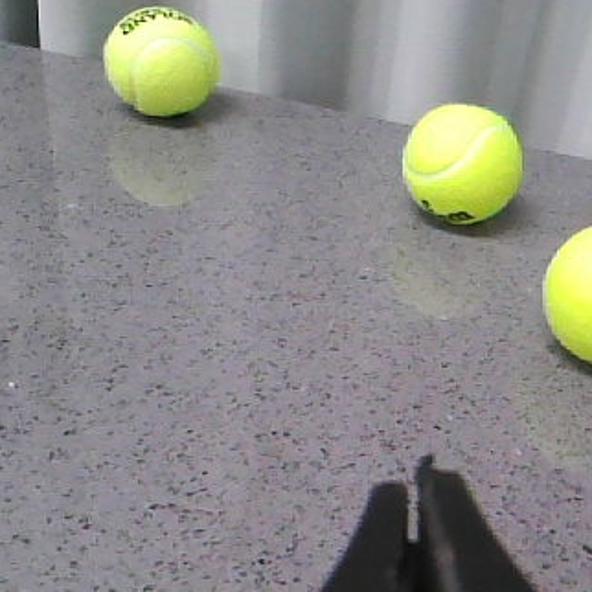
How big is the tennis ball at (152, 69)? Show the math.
Real size ≈ 6.6 cm
Endpoints: (123, 99), (199, 24)
Size in the image = √((199 - 123)² + (99 - 24)²) = 107 px
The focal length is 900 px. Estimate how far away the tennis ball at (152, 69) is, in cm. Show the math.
Depth = focal length · real size / size in the image = 900 · 6.6 / 107 = 55.5 cm
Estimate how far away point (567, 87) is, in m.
0.633
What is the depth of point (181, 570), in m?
0.298
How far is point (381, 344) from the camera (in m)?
0.416
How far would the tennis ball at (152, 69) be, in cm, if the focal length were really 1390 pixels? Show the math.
Depth = focal length · real size / size in the image = 1390 · 6.6 / 107 = 85.7 cm
